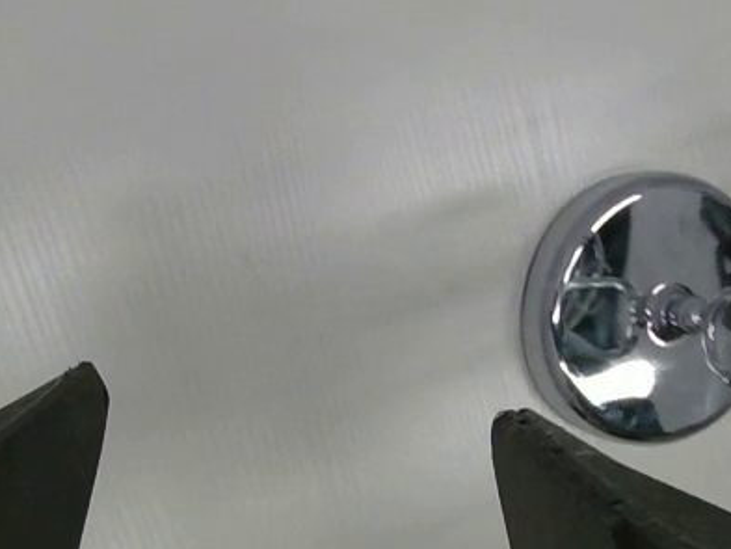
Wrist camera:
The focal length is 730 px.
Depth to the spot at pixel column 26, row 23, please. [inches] 12.4 inches
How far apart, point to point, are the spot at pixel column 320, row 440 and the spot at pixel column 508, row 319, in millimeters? 117 millimeters
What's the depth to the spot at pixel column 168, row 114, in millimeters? 333 millimeters
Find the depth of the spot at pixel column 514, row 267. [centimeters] 38.6 centimeters
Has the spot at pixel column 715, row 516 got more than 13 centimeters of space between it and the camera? Nope
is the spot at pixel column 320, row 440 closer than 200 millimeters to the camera Nope
